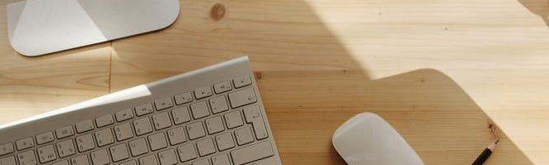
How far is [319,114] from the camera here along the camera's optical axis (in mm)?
753

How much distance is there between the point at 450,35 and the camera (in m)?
0.80

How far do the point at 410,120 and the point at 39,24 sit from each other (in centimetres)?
39

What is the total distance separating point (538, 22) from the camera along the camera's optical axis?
2.63 feet

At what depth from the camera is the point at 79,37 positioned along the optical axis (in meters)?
0.78

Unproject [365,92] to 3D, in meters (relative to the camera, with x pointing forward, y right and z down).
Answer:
(0.76, 0.09, 0.01)

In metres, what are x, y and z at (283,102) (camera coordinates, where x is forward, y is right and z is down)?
(0.76, 0.01, 0.02)

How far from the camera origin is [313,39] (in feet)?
2.61

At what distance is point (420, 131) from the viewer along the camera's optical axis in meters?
0.75

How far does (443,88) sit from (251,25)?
0.21 m

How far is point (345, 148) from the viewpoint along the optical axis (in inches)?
28.4

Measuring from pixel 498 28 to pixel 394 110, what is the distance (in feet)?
0.49

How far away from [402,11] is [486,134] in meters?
0.16

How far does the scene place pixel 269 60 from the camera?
0.78m

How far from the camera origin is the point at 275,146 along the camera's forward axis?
0.73m

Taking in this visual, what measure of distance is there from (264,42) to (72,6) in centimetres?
20

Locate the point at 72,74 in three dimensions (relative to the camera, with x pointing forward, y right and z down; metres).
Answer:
(0.77, -0.20, -0.01)

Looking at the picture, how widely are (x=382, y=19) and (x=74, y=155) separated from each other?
13.4 inches
